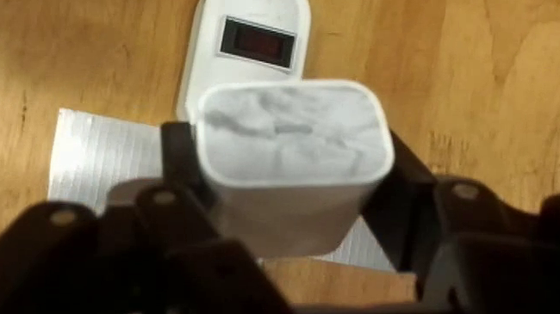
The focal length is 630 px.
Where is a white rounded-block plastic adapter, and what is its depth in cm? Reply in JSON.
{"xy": [292, 136], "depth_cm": 14.0}
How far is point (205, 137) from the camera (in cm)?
13.9
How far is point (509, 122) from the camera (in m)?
0.333
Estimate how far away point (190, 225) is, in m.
0.113
